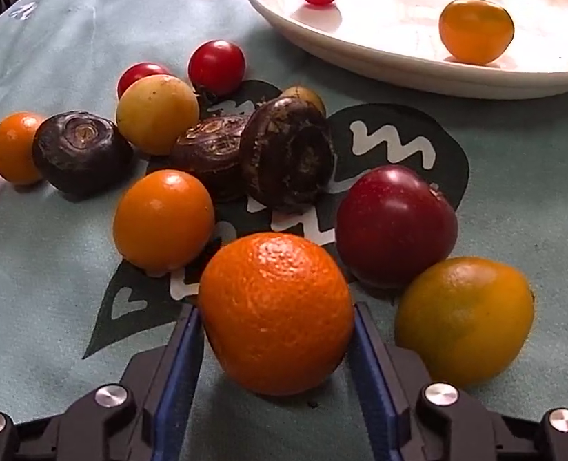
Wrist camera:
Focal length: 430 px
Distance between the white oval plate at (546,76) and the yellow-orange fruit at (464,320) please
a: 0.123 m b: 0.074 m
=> a
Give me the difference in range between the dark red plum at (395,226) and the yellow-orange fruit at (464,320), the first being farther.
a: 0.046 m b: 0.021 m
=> b
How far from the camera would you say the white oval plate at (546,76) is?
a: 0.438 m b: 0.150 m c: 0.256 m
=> b
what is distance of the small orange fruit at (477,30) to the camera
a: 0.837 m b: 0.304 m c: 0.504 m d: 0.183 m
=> d
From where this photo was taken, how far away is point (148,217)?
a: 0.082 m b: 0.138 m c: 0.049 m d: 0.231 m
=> b
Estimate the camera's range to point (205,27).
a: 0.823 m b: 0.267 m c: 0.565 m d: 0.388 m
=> b
